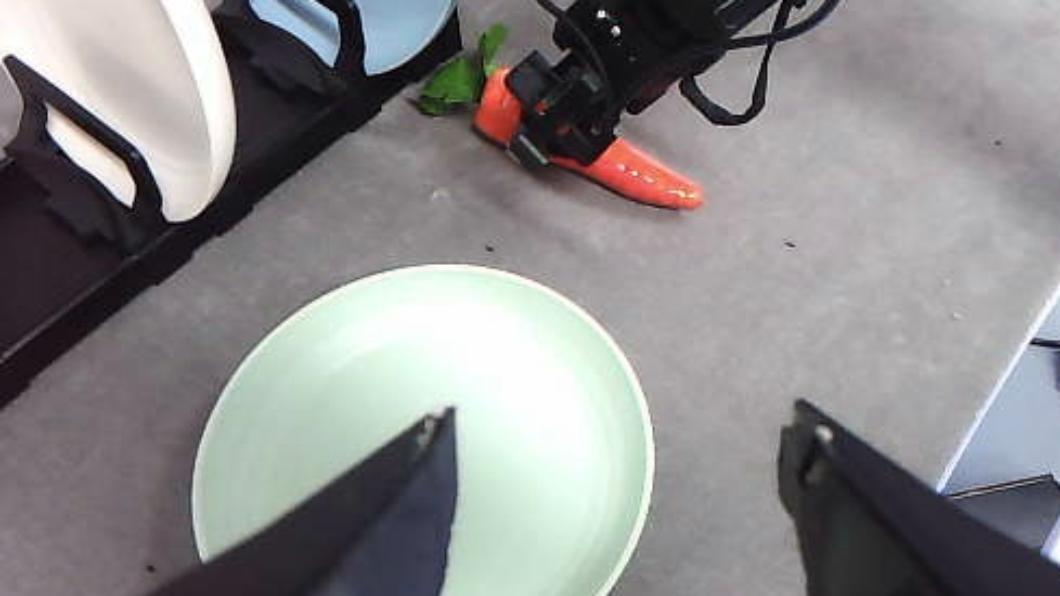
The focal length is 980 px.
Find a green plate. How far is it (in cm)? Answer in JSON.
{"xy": [412, 343], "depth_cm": 49.4}
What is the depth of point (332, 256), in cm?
52.9
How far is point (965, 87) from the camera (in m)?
0.630
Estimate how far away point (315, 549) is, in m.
0.091
